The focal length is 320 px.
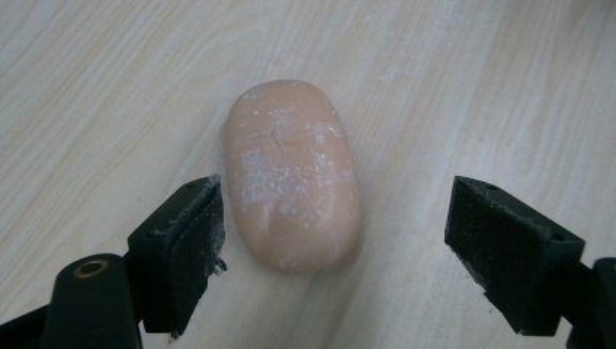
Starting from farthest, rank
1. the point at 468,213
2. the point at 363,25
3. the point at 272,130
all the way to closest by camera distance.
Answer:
the point at 363,25
the point at 272,130
the point at 468,213

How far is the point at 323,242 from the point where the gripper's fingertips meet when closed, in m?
0.028

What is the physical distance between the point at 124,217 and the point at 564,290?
170 millimetres

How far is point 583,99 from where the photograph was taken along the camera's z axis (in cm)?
17.0

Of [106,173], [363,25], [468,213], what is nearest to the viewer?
[468,213]

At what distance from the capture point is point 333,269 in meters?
0.147

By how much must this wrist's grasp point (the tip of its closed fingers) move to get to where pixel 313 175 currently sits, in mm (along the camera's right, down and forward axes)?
(-8, -6, 21)

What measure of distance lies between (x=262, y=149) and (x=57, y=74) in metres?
0.137

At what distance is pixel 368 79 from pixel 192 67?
100 millimetres

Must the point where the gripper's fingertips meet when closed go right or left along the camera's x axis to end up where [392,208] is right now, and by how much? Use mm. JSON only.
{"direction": "right", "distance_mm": 32}

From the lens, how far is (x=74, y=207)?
15.6 cm

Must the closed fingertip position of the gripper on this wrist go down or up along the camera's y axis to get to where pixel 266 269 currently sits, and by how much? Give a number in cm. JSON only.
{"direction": "down", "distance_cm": 3.8}

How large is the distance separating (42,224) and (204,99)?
10.1 centimetres

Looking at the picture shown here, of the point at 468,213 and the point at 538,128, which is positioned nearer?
the point at 468,213

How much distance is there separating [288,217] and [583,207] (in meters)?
0.146

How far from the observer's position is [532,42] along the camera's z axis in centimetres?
18.1

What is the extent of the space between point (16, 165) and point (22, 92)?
0.043 m

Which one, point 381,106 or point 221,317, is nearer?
point 221,317

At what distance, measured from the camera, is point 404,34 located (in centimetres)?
18.4

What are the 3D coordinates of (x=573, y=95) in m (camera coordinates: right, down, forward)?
(0.146, -0.043, 0.171)

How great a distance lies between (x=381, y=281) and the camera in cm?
14.5

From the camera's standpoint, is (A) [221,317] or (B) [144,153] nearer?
(A) [221,317]

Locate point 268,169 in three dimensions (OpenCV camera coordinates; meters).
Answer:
(-0.016, -0.002, 0.134)

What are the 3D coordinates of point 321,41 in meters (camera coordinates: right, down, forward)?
(0.009, -0.077, 0.183)

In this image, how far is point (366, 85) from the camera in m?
0.175

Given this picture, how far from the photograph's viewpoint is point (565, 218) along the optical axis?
15.2 centimetres

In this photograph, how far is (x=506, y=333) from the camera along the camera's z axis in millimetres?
138
